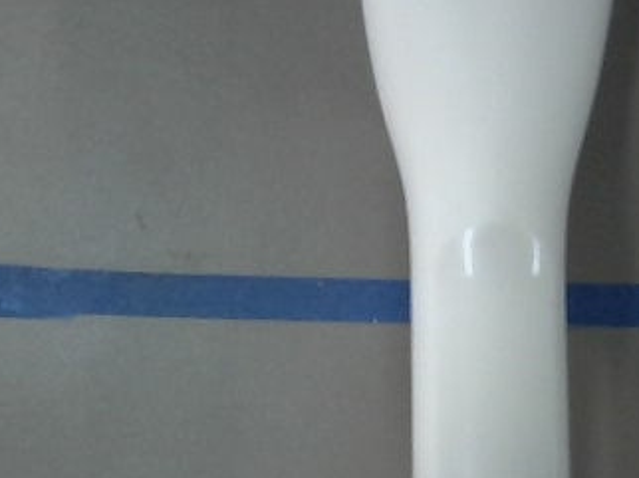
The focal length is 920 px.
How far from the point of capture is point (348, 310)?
7.77 inches

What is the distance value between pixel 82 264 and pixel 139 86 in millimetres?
39

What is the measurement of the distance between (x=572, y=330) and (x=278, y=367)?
2.55 inches

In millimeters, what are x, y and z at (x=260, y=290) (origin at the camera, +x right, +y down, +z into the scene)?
(-12, 11, 198)

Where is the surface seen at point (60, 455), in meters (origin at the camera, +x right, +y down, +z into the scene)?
(-0.057, 0.048, 0.208)

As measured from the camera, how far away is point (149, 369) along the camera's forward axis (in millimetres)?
203

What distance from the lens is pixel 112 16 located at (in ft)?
0.614

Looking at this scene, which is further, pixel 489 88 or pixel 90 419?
pixel 90 419

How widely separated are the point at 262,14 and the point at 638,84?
0.077 m

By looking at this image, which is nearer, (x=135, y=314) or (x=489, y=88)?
(x=489, y=88)

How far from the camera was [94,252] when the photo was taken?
19.8 cm

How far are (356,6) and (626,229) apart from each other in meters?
0.073

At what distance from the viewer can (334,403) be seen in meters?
0.202

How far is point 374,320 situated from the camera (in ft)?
0.649

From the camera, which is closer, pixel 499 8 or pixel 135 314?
pixel 499 8

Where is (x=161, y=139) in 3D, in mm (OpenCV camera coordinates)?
(-32, -20, 192)

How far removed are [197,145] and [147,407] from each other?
0.059 meters

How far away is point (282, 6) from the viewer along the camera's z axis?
0.185 m

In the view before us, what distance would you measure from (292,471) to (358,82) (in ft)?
0.286

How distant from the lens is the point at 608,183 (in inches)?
7.44

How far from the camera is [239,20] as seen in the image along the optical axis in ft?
0.610
